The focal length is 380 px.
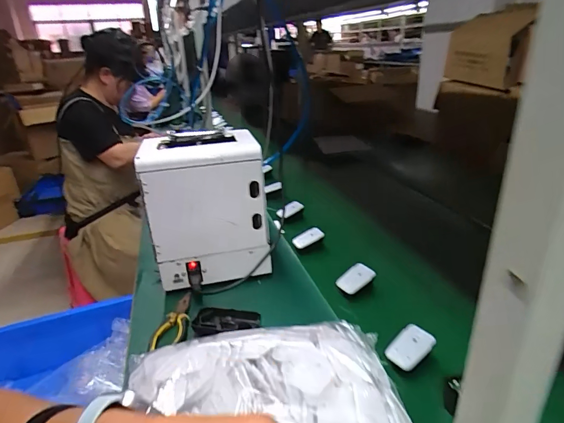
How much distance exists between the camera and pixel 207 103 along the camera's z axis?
239.5 centimetres

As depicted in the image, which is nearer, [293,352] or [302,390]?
[302,390]

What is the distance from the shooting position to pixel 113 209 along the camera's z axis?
1514 mm

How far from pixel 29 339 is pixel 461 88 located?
188.4 cm

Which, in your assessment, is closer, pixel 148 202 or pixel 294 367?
pixel 294 367

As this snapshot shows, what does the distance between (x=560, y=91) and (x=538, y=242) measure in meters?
0.08

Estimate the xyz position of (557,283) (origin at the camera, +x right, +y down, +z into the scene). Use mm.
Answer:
(158, 41, 215)

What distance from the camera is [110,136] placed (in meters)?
1.42

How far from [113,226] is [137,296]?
77.6cm

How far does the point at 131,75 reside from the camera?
1413 millimetres

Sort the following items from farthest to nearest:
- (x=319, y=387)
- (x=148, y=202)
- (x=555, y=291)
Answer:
(x=148, y=202), (x=319, y=387), (x=555, y=291)

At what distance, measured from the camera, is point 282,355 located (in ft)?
1.60

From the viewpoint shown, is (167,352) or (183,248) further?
(183,248)

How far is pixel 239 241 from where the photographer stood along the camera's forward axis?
0.73 m

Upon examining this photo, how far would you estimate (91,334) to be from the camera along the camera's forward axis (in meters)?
0.94

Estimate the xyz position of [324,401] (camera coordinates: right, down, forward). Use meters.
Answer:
(0.048, 0.212, 0.422)

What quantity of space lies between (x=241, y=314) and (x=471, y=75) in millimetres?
1596

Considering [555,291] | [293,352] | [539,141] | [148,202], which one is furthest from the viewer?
[148,202]

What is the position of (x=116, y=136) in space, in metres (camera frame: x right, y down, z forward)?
(-0.617, -0.279, 1.417)

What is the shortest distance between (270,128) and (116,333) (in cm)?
122.7

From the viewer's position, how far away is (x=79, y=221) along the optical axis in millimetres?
1544

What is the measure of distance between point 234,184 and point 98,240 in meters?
1.07

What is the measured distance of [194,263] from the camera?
73.4cm
